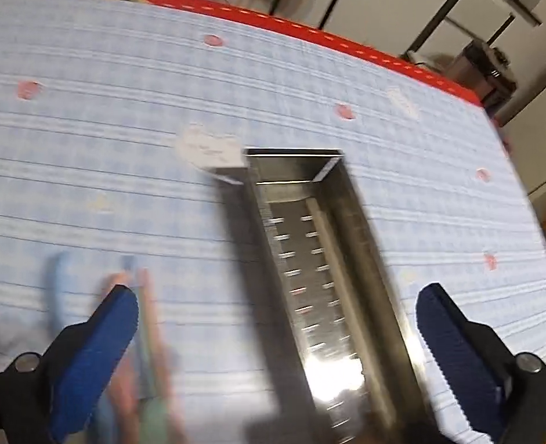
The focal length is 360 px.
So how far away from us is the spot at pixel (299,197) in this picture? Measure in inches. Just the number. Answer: 13.0
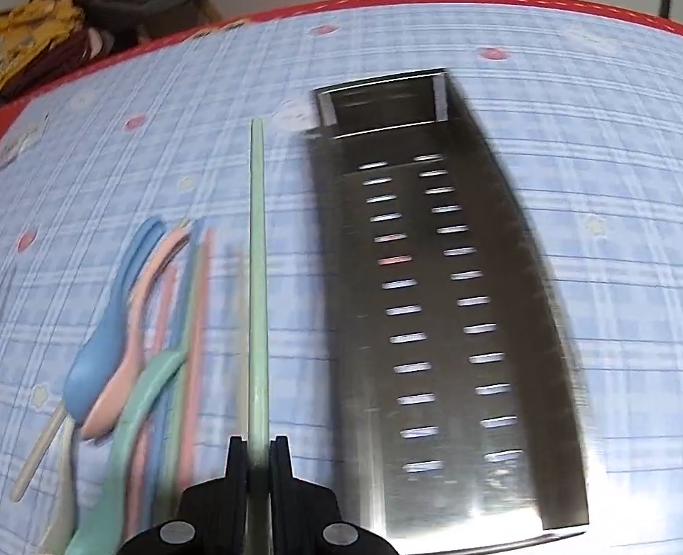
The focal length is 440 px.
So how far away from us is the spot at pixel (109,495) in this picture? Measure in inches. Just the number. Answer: 7.1
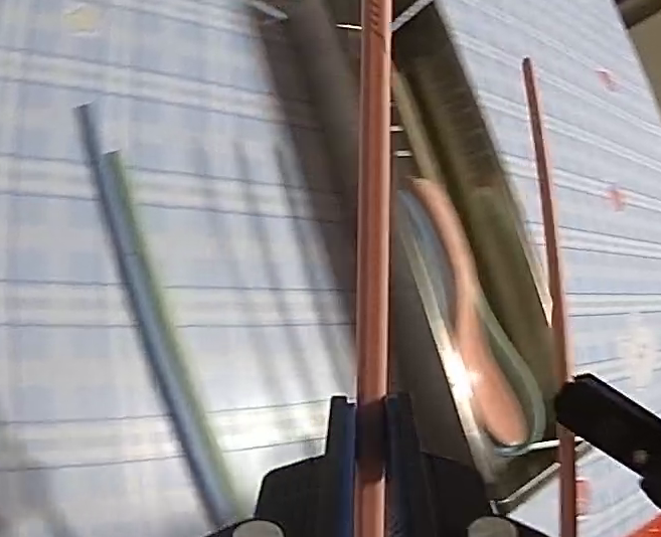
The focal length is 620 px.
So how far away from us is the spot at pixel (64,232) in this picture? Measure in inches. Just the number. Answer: 8.8
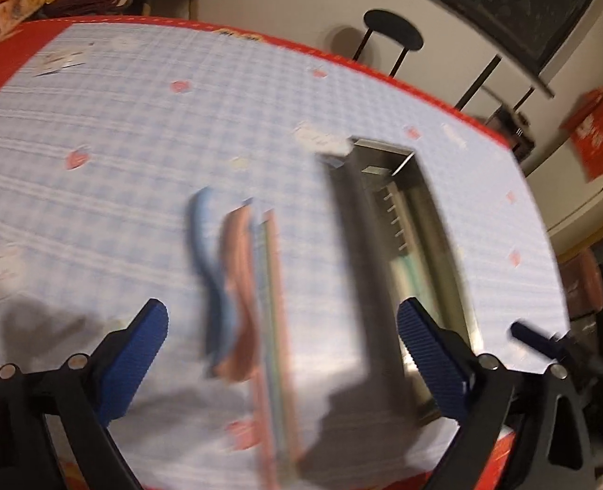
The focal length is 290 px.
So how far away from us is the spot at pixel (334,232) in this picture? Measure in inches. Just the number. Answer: 11.2
